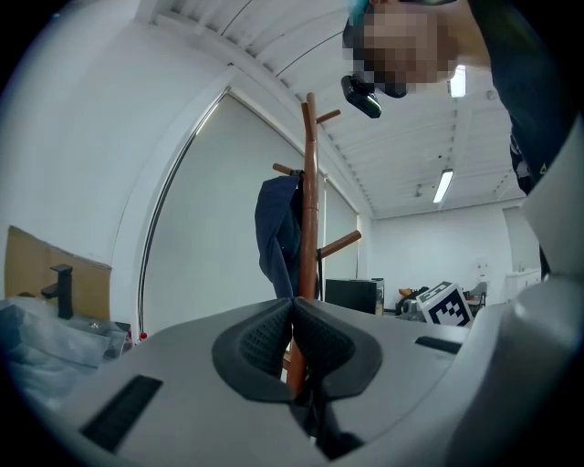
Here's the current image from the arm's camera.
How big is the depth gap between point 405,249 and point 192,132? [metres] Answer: ~2.37 m.
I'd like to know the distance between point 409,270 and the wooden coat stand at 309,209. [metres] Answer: ~4.19 m.
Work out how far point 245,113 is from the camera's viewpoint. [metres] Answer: ~1.08 m.
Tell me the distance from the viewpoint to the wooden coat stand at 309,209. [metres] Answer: ~0.26 m.
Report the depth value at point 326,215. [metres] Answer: ~2.06 m.
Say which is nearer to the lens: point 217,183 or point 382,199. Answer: Point 217,183.
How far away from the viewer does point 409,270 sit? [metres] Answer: ~2.90 m.
